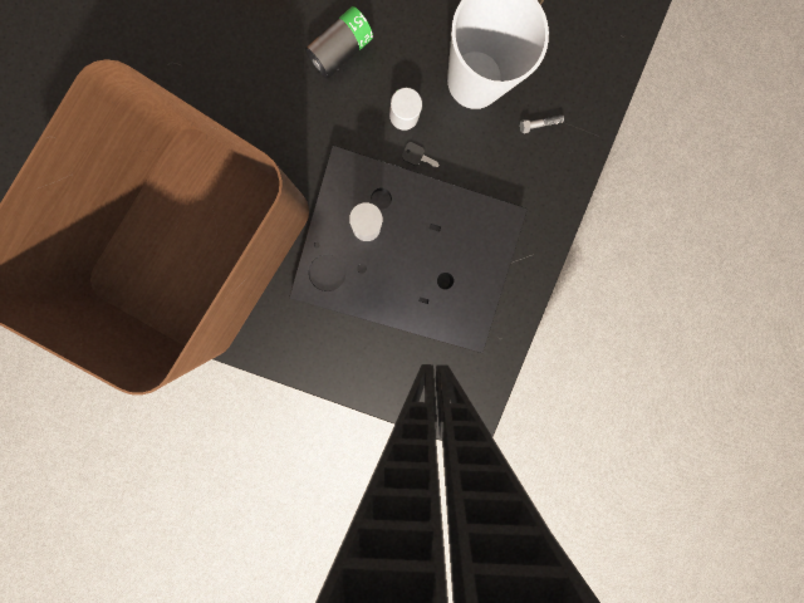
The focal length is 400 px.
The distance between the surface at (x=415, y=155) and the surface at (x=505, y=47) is 13.7 centimetres.
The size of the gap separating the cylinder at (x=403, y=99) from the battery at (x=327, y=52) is 5.8 centimetres.
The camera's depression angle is 84°.
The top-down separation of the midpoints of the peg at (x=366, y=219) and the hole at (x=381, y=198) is 3.3 centimetres.
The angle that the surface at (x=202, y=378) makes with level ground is 0°.
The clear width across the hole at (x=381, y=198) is 2.2 centimetres.
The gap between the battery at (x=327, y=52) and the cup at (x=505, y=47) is 8.0 centimetres.
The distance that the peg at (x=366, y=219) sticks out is 6.4 centimetres.
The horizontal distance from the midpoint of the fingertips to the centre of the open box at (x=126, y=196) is 21.2 centimetres.
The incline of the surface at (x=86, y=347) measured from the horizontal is 90°.
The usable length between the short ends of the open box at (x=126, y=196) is 20.2 centimetres.
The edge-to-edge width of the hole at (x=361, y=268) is 1.0 centimetres.
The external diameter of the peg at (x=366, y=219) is 2.9 centimetres.
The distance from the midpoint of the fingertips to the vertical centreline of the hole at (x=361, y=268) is 5.3 centimetres.
